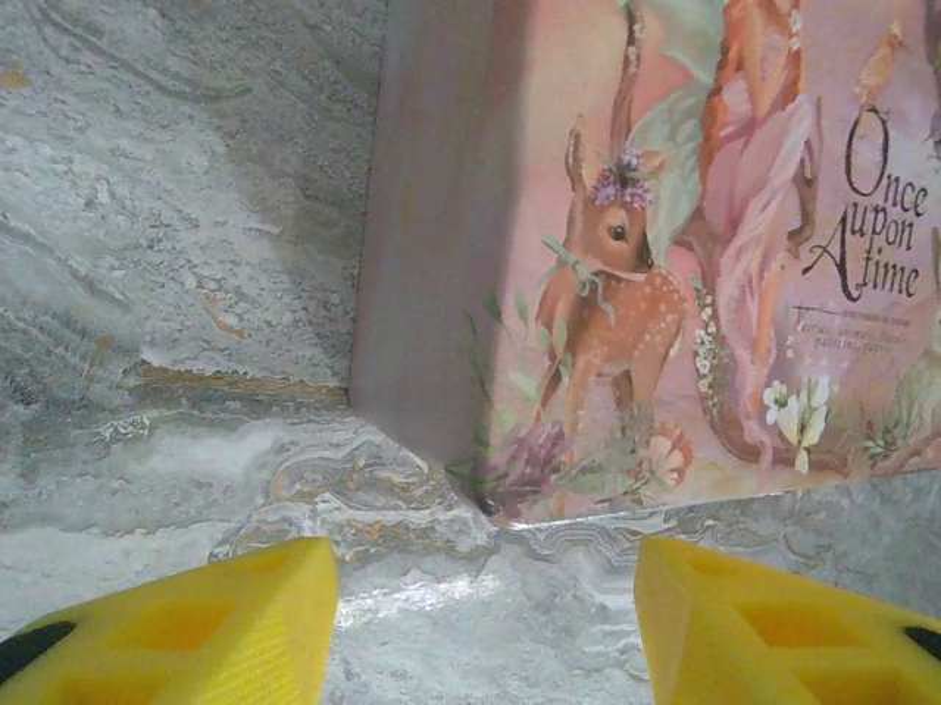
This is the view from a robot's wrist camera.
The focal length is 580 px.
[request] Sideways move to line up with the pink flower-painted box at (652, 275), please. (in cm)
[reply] Around 3.9 centimetres right.
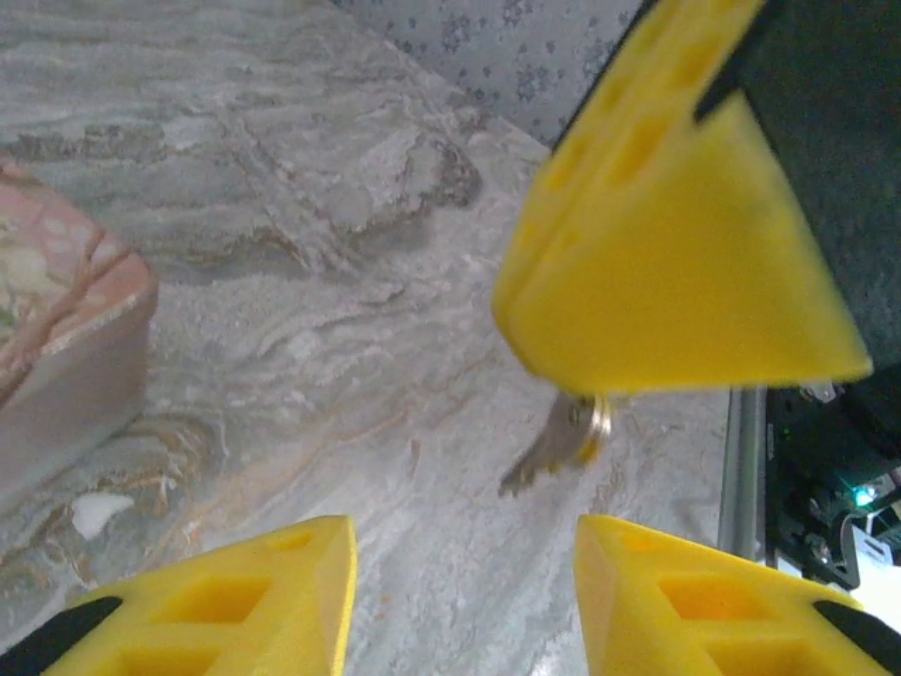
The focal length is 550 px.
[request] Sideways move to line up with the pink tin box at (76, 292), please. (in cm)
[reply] Around 13.5 centimetres left.
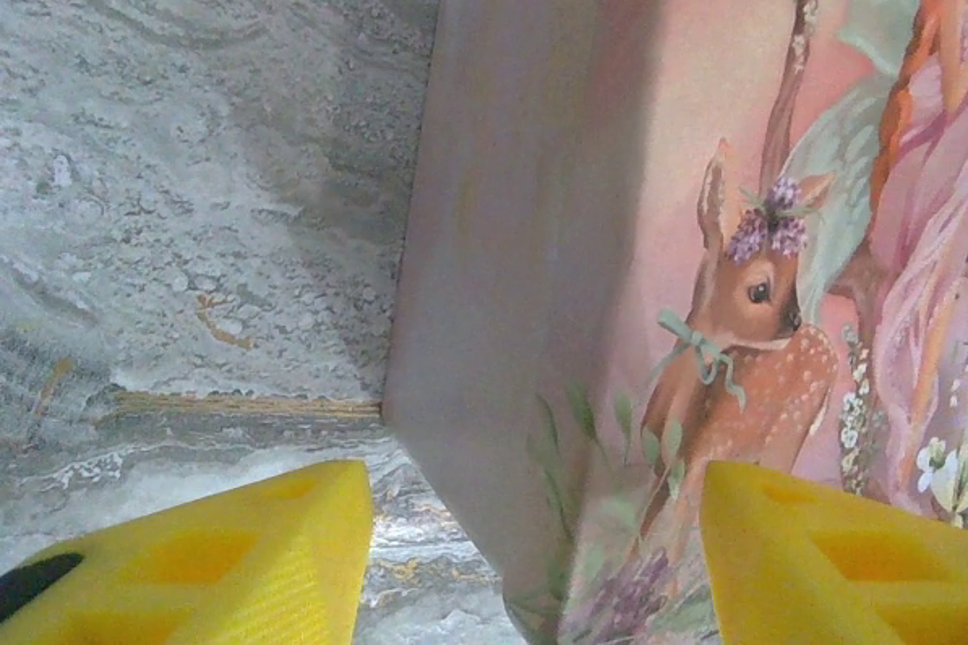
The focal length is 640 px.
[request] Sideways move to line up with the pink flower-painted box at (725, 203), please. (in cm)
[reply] Around 2.7 centimetres right.
